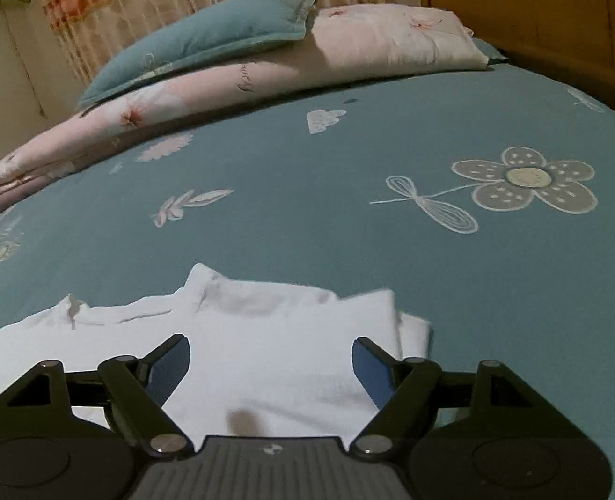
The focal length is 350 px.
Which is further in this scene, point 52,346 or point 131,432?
point 52,346

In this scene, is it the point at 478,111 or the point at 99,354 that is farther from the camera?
the point at 478,111

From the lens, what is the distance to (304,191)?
376mm

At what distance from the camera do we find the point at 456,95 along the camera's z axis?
549mm

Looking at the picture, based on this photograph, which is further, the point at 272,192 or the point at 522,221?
the point at 272,192

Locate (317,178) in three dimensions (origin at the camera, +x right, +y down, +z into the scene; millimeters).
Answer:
(12, -82, 394)

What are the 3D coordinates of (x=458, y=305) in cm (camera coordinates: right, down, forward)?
(9.6, 3.4, 20.4)

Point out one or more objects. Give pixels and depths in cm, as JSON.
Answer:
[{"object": "T-shirt", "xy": [275, 352], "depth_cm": 19.6}, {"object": "teal pillow", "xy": [209, 34], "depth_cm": 70.1}, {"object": "teal bedsheet", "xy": [331, 211], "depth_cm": 33.0}, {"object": "folded pink quilt", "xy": [237, 76], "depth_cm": 73.5}]

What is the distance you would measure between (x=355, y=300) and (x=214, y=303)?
0.103 m

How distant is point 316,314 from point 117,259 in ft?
0.912

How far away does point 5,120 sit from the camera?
5.470 ft

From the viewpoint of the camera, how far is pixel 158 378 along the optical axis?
0.319 feet

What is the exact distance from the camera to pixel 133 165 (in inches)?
27.79

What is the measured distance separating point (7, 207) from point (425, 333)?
1.469 meters

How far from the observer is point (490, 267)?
221mm

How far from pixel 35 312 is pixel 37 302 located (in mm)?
20

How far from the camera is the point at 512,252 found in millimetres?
225

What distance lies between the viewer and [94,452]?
0.045 m
